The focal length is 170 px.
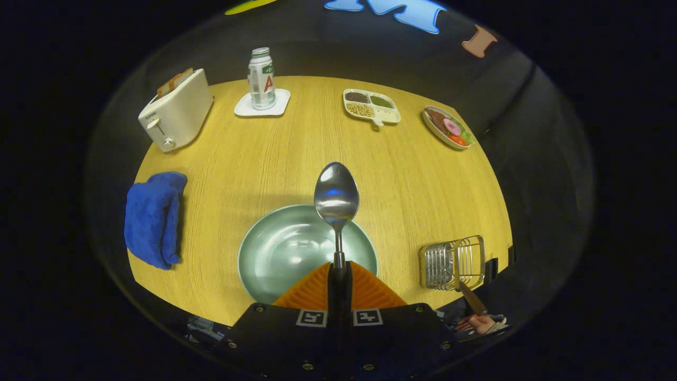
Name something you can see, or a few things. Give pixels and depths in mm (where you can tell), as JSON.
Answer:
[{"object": "bottle", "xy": [261, 79], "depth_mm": 232}, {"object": "wire cutlery holder", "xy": [453, 262]}, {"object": "white toaster", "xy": [177, 110]}, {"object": "round metal plate", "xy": [275, 248], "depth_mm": 220}, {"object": "fork", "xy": [466, 294]}, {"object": "metal spoon", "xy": [337, 198]}]

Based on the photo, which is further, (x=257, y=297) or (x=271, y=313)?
(x=257, y=297)

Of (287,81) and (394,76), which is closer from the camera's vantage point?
(287,81)

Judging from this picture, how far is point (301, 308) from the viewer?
0.238 ft

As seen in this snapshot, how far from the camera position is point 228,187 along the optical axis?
239 mm

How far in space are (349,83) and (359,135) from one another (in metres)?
0.319

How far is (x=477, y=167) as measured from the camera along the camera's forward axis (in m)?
0.462

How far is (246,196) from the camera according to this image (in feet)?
0.796

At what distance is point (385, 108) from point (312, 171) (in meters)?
0.318

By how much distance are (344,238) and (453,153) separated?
0.464m

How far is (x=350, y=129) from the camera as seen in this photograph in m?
0.369

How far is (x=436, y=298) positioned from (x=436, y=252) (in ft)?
0.448

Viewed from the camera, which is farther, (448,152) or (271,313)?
(448,152)

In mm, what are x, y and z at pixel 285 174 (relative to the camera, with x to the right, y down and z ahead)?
(-98, -36, 278)

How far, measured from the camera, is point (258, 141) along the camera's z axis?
290 millimetres

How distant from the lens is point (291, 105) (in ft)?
1.173

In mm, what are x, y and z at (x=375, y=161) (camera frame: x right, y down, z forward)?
(67, -76, 346)

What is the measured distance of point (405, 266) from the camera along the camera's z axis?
265 mm
